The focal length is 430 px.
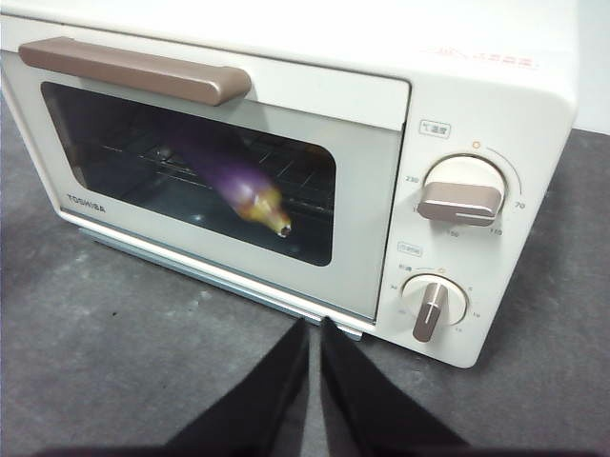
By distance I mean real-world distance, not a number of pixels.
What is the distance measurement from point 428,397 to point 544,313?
5.07 inches

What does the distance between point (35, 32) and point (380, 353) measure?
11.98 inches

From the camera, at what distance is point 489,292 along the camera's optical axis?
227mm

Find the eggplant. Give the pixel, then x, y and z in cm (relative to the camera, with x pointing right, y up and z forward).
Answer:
(230, 177), at (-5.2, 3.2, 27.2)

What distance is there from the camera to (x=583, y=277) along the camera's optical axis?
373 millimetres

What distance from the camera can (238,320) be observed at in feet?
1.09

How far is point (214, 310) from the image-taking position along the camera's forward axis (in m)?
0.34

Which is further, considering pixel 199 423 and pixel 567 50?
pixel 567 50

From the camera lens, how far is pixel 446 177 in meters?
0.20

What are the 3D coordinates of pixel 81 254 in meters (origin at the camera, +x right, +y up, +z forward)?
(-0.207, -0.025, 0.388)

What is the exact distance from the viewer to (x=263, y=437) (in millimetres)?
67

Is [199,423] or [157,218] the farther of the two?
[157,218]

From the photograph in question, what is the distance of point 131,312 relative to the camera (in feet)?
1.10

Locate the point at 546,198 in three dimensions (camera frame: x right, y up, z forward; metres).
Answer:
(0.254, 0.031, 0.469)

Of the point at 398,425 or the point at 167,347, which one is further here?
the point at 167,347

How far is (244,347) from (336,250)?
0.11m

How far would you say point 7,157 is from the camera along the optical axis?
0.52 metres

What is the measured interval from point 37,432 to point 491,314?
27.7cm
